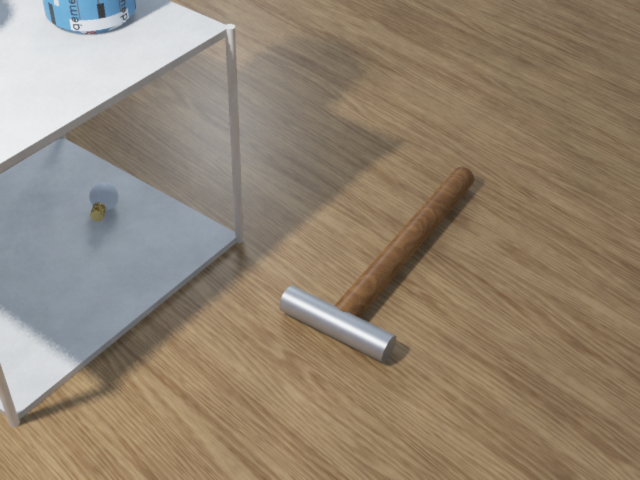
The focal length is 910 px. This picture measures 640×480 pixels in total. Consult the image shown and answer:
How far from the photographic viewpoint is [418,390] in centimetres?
79.7

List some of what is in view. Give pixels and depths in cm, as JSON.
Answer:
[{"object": "bulb", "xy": [102, 199], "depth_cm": 92.7}]

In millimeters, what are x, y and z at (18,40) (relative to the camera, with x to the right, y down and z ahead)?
(-245, -162, 742)

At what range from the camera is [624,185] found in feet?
3.328

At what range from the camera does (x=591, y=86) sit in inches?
45.66

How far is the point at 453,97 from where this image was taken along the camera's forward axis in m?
1.133

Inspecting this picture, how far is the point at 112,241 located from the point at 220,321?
0.498 feet

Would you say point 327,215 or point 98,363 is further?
point 327,215

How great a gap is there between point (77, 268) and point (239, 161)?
0.191 meters

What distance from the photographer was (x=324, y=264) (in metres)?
0.910

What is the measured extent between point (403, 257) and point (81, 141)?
16.09 inches

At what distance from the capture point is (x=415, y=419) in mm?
774

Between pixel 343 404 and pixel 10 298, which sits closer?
pixel 343 404

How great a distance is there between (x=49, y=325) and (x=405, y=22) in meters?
0.683

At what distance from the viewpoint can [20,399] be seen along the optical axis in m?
0.770

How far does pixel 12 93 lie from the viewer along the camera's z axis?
27.02 inches

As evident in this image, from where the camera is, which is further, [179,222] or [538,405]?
[179,222]

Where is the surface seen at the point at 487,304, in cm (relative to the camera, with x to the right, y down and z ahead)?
(16.0, 6.2, 87.5)
